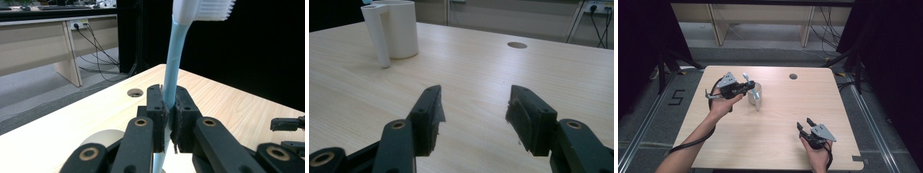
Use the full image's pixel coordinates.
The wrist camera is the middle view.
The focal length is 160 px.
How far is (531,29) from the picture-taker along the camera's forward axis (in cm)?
146.5

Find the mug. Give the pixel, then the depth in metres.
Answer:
[395,29], 0.274 metres

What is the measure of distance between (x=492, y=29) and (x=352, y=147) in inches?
63.26

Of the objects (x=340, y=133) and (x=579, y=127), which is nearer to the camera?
(x=579, y=127)

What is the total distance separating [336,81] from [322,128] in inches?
3.98

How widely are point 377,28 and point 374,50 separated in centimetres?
12.7

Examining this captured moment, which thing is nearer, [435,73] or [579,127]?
[579,127]

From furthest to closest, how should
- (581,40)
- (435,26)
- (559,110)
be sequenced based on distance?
1. (581,40)
2. (435,26)
3. (559,110)

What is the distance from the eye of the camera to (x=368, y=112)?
0.189m

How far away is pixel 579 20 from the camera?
129.4 cm

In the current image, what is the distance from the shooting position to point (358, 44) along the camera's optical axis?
0.375 meters

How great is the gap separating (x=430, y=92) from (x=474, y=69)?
0.661 feet

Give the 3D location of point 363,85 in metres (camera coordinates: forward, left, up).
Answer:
(0.234, 0.148, 0.001)

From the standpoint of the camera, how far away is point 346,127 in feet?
0.554

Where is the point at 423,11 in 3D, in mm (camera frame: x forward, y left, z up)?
(1631, 400, 786)

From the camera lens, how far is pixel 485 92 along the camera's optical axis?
229 mm

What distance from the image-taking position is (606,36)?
4.222 feet

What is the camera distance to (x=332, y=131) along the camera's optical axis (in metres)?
0.165
